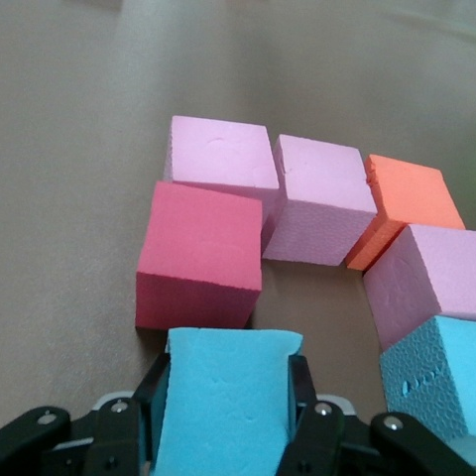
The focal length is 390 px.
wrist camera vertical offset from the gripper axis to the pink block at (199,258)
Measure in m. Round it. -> Up 0.05 meters.
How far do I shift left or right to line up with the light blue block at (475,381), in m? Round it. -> Right 0.12 meters.
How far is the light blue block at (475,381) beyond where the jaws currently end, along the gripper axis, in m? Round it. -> 0.02 meters.
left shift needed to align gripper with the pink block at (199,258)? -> Yes.
